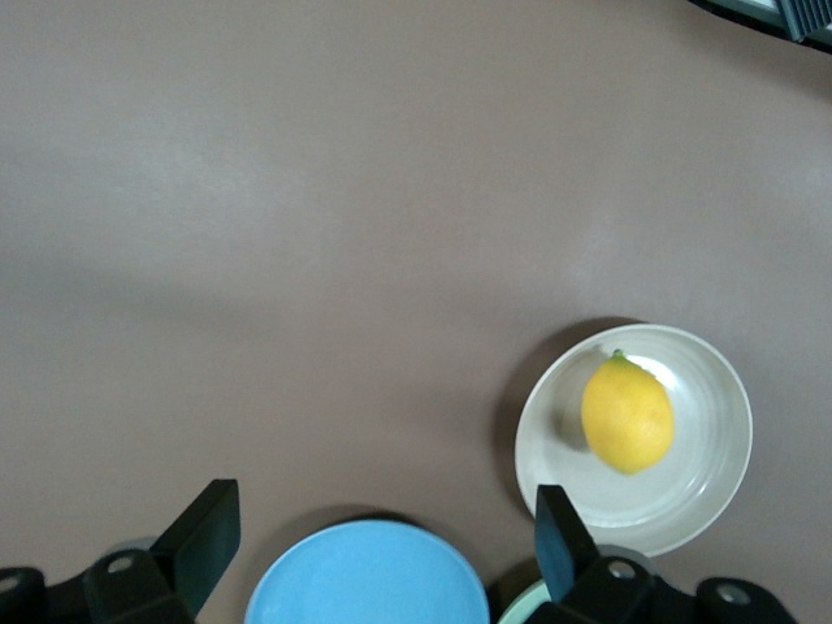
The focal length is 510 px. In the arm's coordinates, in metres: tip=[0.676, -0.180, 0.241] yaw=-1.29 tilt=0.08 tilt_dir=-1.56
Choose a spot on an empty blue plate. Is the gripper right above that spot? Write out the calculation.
Empty blue plate: at (369, 580)
Where the gripper would land: (383, 362)
Offset right in the image ≈ -0.017 m
Offset up in the image ≈ -0.186 m
Image right, in the arm's axes = (cos(yaw), sin(yaw)) = (cos(-1.29), sin(-1.29)) = (0.277, -0.961)
Image up, in the arm's axes = (-sin(yaw), cos(yaw)) = (0.961, 0.277)
Move = offset right * image right + offset up * image up = -0.017 * (0.277, -0.961) + (-0.186) * (0.961, 0.277) = (-0.183, -0.035) m
Goal = tip + move = (0.676, -0.180) + (-0.183, -0.035) = (0.493, -0.215) m
Distance to move = sqrt((-0.183)^2 + (-0.035)^2) = 0.186 m
Lined up (within 0.02 m)? 0.186 >= 0.02, so no
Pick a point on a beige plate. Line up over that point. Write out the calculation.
Beige plate: at (713, 449)
Where the gripper would land: (383, 362)
Offset right in the image ≈ 0.274 m
Offset up in the image ≈ -0.082 m
Image right, in the arm's axes = (cos(yaw), sin(yaw)) = (cos(-1.29), sin(-1.29)) = (0.277, -0.961)
Image up, in the arm's axes = (-sin(yaw), cos(yaw)) = (0.961, 0.277)
Move = offset right * image right + offset up * image up = 0.274 * (0.277, -0.961) + (-0.082) * (0.961, 0.277) = (-0.003, -0.286) m
Goal = tip + move = (0.676, -0.180) + (-0.003, -0.286) = (0.673, -0.466) m
Distance to move = sqrt((-0.003)^2 + (-0.286)^2) = 0.286 m
Lined up to begin with (within 0.02 m)? 0.286 >= 0.02, so no
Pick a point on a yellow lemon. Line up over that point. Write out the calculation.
Yellow lemon: at (628, 414)
Where the gripper would land: (383, 362)
Offset right in the image ≈ 0.173 m
Offset up in the image ≈ -0.031 m
Image right, in the arm's axes = (cos(yaw), sin(yaw)) = (cos(-1.29), sin(-1.29)) = (0.277, -0.961)
Image up, in the arm's axes = (-sin(yaw), cos(yaw)) = (0.961, 0.277)
Move = offset right * image right + offset up * image up = 0.173 * (0.277, -0.961) + (-0.031) * (0.961, 0.277) = (0.018, -0.175) m
Goal = tip + move = (0.676, -0.180) + (0.018, -0.175) = (0.694, -0.355) m
Distance to move = sqrt(0.018^2 + (-0.175)^2) = 0.176 m
Lined up to begin with (within 0.02 m)? 0.176 >= 0.02, so no
